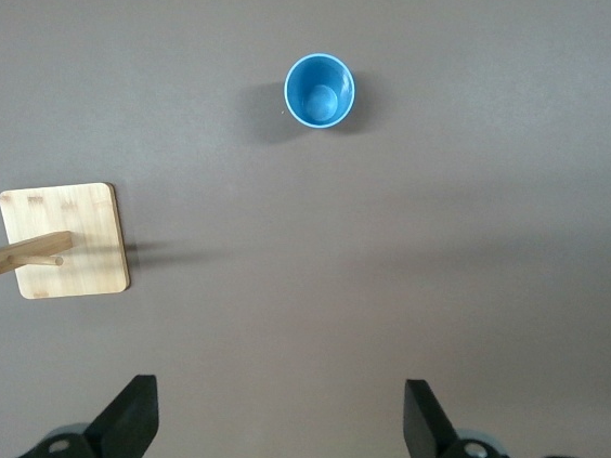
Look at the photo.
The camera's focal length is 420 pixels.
In this photo, does the cup lie less than 80 centimeters from the point the shot was taken from? Answer yes or no. -> yes
